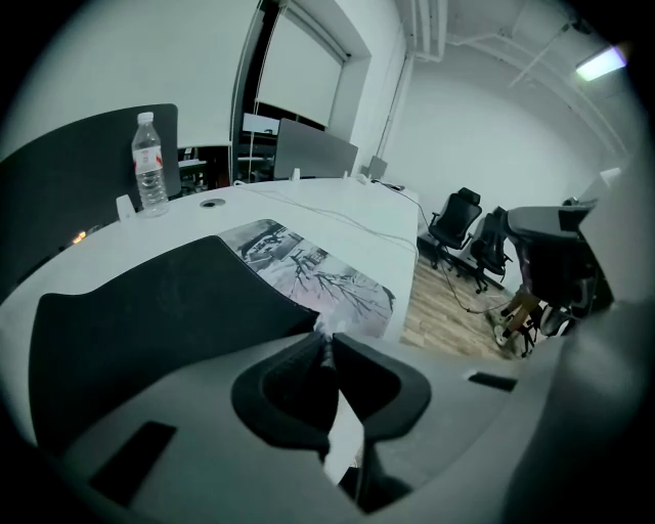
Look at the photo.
Do you have the mat in sight? Answer yes or no.
yes

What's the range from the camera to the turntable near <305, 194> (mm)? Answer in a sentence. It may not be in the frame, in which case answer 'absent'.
absent

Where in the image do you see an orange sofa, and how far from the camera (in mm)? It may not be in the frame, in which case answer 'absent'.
absent

